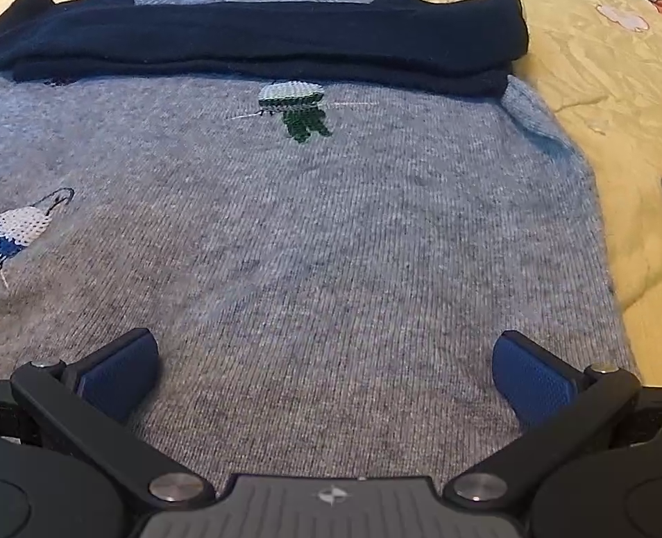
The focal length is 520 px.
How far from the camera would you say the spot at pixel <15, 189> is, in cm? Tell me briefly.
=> The spot at pixel <15, 189> appears at a camera distance of 19.6 cm.
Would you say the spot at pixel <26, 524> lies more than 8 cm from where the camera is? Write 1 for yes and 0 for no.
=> 0
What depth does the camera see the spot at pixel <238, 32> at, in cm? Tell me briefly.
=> The spot at pixel <238, 32> has a depth from the camera of 28.9 cm.
